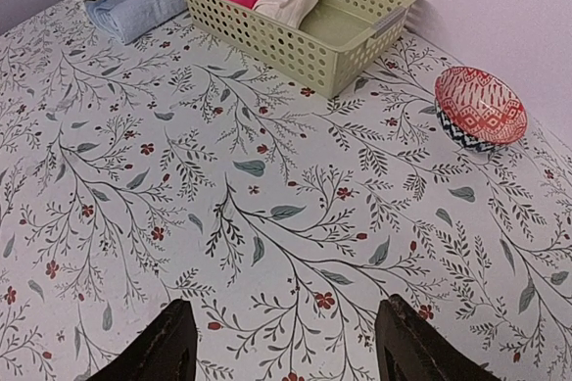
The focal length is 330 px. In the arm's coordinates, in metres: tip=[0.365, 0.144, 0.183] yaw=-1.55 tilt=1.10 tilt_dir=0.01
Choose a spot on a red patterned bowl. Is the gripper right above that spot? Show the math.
Red patterned bowl: at (481, 114)
Where the gripper would land: (283, 346)
Error right in the image ≈ 0.249 m
Error up in the image ≈ 0.232 m
Image right, in the arm's axes = (cos(yaw), sin(yaw)) = (cos(-1.55), sin(-1.55)) = (0.021, -1.000)
Image up, in the arm's axes = (-sin(yaw), cos(yaw)) = (1.000, 0.021)
Move = error right × image right + error up × image up = 0.249 × (0.021, -1.000) + 0.232 × (1.000, 0.021) = (0.237, -0.244) m
New position = tip + move = (0.365, 0.144) + (0.237, -0.244) = (0.602, -0.100) m
Length of the move = √(0.237² + (-0.244)²) = 0.340 m
Lined up (within 0.02 m)? 0.340 ≥ 0.02, so no
